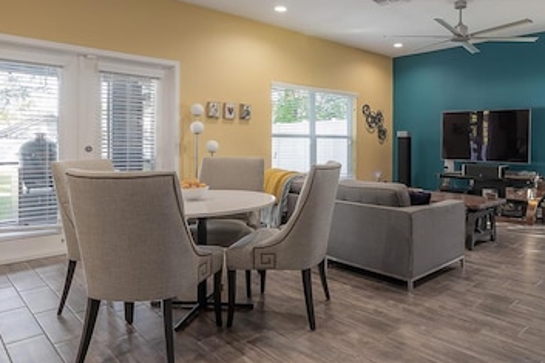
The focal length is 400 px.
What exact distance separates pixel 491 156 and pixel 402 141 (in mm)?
1576

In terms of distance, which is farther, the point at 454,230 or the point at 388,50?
the point at 388,50

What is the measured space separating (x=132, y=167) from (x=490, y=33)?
4.74 m

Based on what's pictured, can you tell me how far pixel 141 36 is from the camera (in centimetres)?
471

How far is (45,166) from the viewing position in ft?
14.6

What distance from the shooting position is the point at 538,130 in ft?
17.8

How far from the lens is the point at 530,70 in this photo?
541cm

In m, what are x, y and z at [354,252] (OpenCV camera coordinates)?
(0.71, 0.58, 3.37)

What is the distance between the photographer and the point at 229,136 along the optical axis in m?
5.46

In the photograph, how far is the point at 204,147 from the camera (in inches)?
206

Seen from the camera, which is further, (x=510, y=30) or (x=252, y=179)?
(x=510, y=30)

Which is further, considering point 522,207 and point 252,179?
point 522,207

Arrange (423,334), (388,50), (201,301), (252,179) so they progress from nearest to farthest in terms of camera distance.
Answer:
1. (423,334)
2. (201,301)
3. (252,179)
4. (388,50)

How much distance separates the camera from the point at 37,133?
14.3 ft

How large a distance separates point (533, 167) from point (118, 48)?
5.81 m

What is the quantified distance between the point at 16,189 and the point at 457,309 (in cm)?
403

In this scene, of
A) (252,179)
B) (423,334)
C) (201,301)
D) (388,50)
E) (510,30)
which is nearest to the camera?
(423,334)

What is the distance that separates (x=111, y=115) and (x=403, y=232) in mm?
3385

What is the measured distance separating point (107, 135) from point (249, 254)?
2.88 m

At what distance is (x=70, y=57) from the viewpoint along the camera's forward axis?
442 cm

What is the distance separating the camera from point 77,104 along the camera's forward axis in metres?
4.51

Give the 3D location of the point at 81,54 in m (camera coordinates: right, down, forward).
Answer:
(-1.87, -1.31, 4.45)

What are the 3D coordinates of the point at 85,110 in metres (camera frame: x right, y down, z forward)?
(-1.84, -0.76, 4.55)
